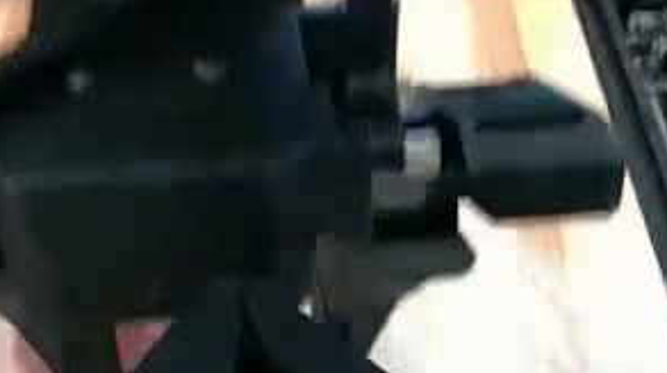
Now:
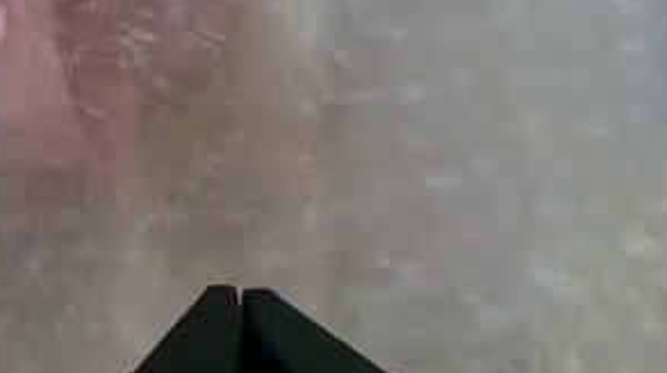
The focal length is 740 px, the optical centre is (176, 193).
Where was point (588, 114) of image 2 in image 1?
out of view
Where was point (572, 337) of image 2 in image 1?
out of view
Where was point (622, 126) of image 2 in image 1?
out of view
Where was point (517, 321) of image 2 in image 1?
out of view
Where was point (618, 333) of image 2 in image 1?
out of view
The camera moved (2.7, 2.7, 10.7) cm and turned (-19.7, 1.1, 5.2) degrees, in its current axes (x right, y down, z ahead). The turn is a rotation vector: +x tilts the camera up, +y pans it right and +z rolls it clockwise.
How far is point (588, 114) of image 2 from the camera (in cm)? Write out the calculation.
Same point in image 1: out of view, so can't triangulate
Estimated depth ≈ 16.3 cm
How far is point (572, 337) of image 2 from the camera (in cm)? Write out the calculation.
Same point in image 1: out of view, so can't triangulate
Estimated depth ≈ 15.2 cm
